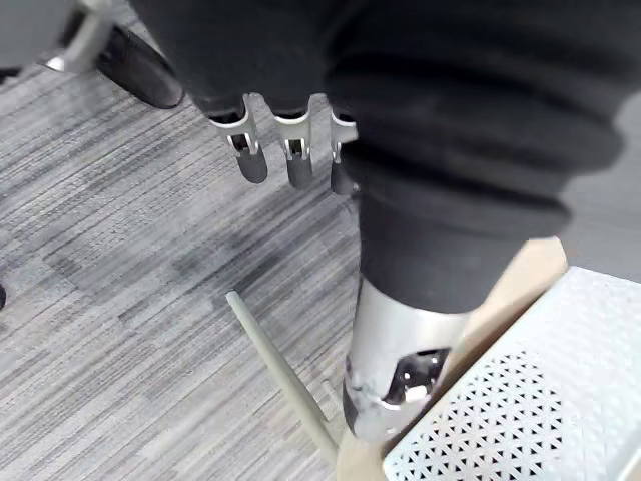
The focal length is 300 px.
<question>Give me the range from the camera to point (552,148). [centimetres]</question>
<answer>Depth: 5.2 centimetres.</answer>
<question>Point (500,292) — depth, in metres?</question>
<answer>0.296 metres or so.</answer>
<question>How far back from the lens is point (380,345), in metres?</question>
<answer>0.078 metres from the camera.</answer>
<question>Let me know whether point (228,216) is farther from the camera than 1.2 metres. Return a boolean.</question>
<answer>false</answer>
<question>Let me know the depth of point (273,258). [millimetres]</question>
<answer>Maybe 625 millimetres.</answer>
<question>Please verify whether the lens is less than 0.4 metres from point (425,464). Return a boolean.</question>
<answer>true</answer>
